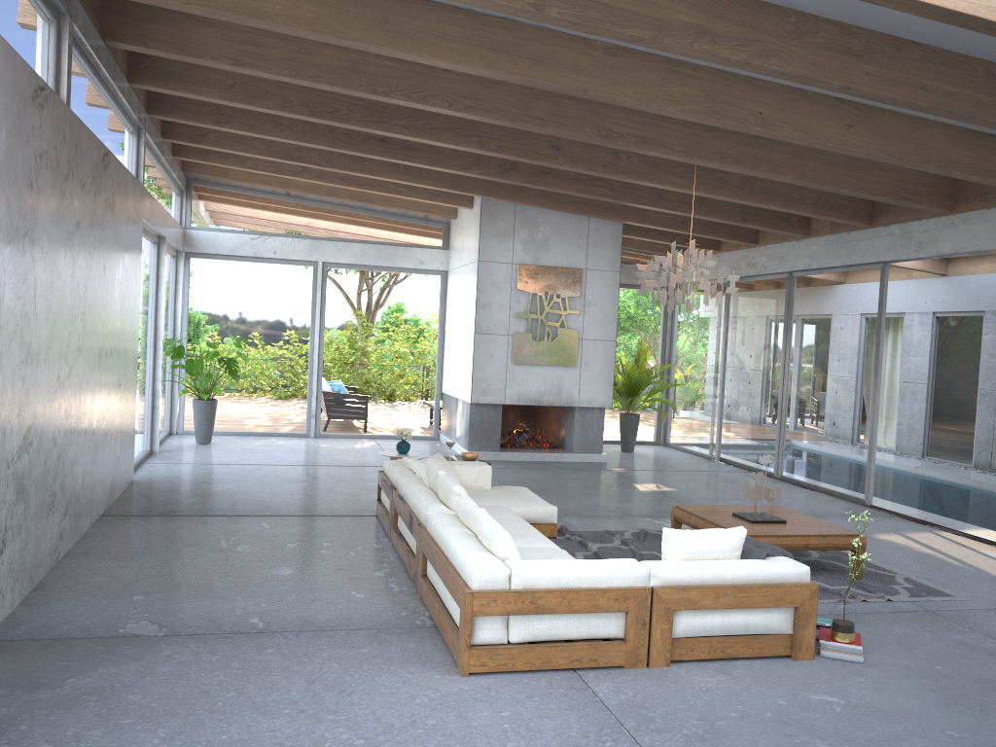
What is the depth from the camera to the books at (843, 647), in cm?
485.9
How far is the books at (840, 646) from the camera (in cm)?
486.3
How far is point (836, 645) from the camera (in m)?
4.86
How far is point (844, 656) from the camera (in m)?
4.84
